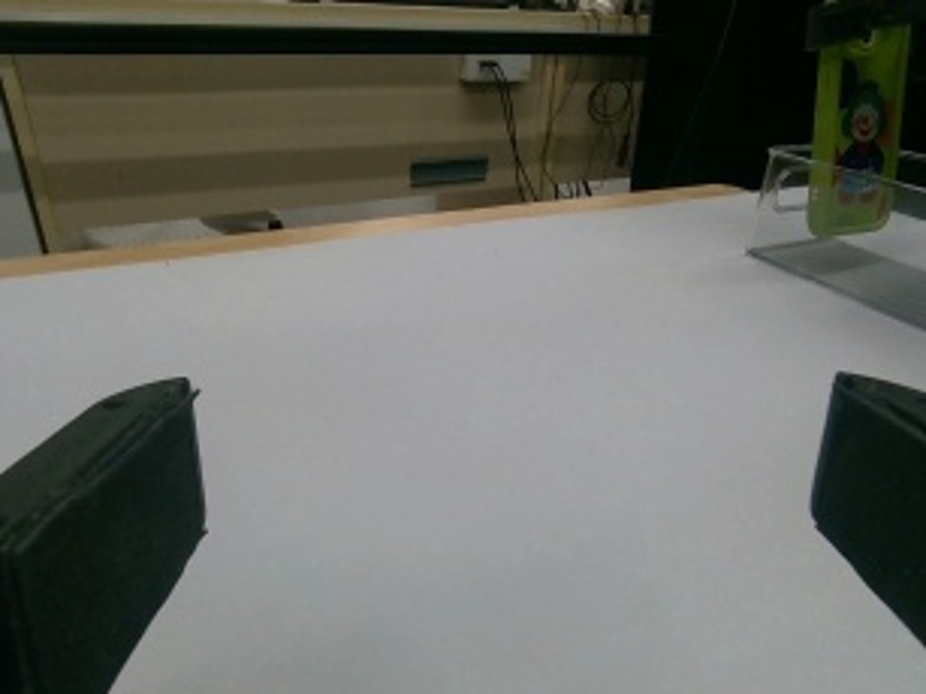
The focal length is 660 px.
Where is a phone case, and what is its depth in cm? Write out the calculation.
Position in the image: (861, 64)
Edges: (816, 127), (897, 134)
Size in pixels = √((897 − 816)² + (134 − 127)²) = 81 px
Real size ≈ 5.3 cm
Depth = focal length × real size ÷ size in pixels = 660 × 5.3 ÷ 81 = 43.2 cm
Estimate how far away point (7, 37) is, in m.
0.892
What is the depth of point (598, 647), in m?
0.179
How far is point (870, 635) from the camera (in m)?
0.186
